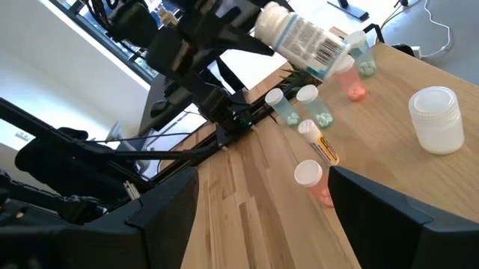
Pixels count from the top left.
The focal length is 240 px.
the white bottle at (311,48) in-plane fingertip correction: 2.1 inches to the right / 2.1 inches up.
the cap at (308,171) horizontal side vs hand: Right.
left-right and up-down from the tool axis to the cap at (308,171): 2.0 inches to the right / 2.2 inches down.
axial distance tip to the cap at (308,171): 4.2 inches.
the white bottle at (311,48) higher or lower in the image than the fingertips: Higher.
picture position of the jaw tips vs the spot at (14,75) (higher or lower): Lower.
